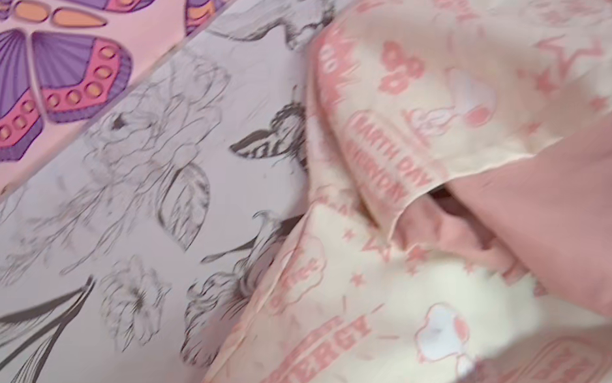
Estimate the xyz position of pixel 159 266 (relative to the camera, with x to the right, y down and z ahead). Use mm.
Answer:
(-108, 52, 311)

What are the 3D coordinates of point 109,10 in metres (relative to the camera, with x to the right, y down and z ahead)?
(-0.167, -0.141, 0.378)

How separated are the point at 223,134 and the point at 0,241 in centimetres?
21.6

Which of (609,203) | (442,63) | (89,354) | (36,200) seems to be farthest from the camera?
(36,200)

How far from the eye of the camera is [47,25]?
0.356 m

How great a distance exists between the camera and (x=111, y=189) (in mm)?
353

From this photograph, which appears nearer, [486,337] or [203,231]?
[486,337]

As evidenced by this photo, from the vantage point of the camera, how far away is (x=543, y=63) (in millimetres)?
225

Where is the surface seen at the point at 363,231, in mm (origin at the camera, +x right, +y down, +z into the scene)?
(33, 23, 266)

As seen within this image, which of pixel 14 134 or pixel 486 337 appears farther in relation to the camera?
pixel 14 134

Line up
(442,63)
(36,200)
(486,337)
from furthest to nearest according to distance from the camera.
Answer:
(36,200), (442,63), (486,337)

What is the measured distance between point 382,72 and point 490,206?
10.7 cm

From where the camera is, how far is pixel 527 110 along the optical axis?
0.745ft

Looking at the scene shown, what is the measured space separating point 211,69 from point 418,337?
265 millimetres

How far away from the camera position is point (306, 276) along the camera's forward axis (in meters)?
0.265

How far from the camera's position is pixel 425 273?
0.252m

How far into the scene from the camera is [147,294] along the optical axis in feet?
0.993

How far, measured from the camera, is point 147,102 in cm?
38.7

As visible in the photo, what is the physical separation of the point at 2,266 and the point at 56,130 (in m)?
0.128

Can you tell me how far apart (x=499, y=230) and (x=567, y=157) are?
43 millimetres

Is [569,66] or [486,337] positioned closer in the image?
[569,66]

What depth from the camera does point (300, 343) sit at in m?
0.250

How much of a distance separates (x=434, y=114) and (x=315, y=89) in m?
0.094
